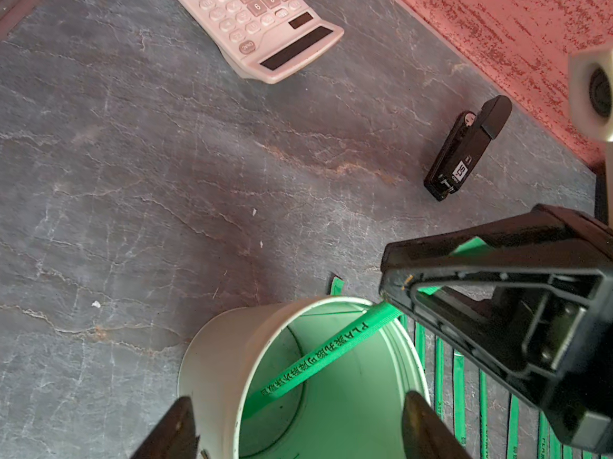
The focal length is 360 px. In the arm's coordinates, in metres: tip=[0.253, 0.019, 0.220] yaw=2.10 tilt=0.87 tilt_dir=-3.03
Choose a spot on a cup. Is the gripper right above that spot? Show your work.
Cup: pixel (211, 416)
Where the gripper would land: (235, 383)
Gap right in the image ≈ -0.003 m
Gap up in the image ≈ -0.015 m
Image right, in the arm's axes = (cos(yaw), sin(yaw)) = (cos(2.10), sin(2.10)) = (-0.505, 0.863)
Image up, in the arm's axes = (-sin(yaw), cos(yaw)) = (-0.863, -0.505)
Move = gap right × image right + gap up × image up = -0.003 × (-0.505, 0.863) + (-0.015) × (-0.863, -0.505) = (0.014, 0.005) m
Goal = tip + move = (0.253, 0.019) + (0.014, 0.005) = (0.267, 0.024) m
Length of the move = √(0.014² + 0.005²) = 0.015 m
Lined up (within 0.02 m)? 0.015 < 0.02, so yes
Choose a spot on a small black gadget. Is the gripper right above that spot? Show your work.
Small black gadget: pixel (466, 149)
Where the gripper would land: (235, 383)
Gap right in the image ≈ 0.300 m
Gap up in the image ≈ 0.210 m
Image right, in the arm's axes = (cos(yaw), sin(yaw)) = (cos(2.10), sin(2.10)) = (-0.505, 0.863)
Image up, in the arm's axes = (-sin(yaw), cos(yaw)) = (-0.863, -0.505)
Move = gap right × image right + gap up × image up = 0.300 × (-0.505, 0.863) + 0.210 × (-0.863, -0.505) = (-0.333, 0.153) m
Goal = tip + move = (0.253, 0.019) + (-0.333, 0.153) = (-0.080, 0.172) m
Length of the move = √((-0.333)² + 0.153²) = 0.366 m
Lined up (within 0.02 m)? 0.366 ≥ 0.02, so no
